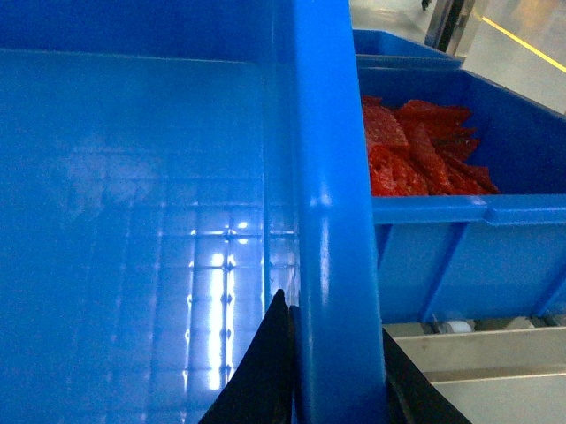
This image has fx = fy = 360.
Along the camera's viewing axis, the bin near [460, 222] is 0.306 m out.
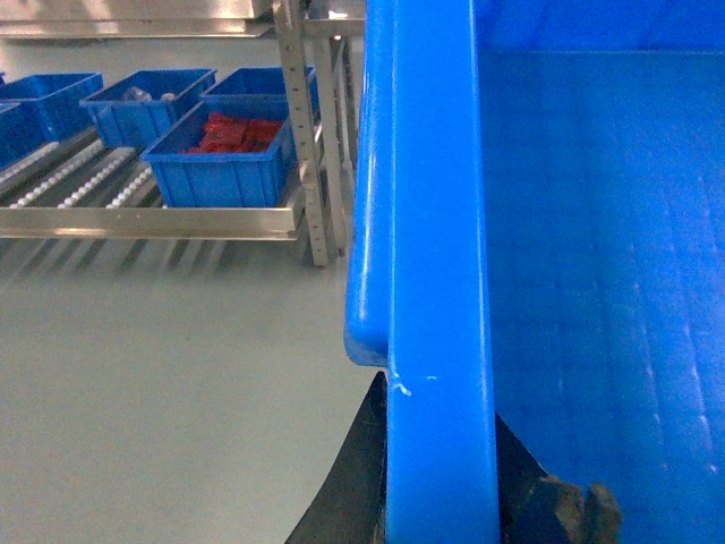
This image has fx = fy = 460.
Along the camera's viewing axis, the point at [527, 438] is 0.216 m out.
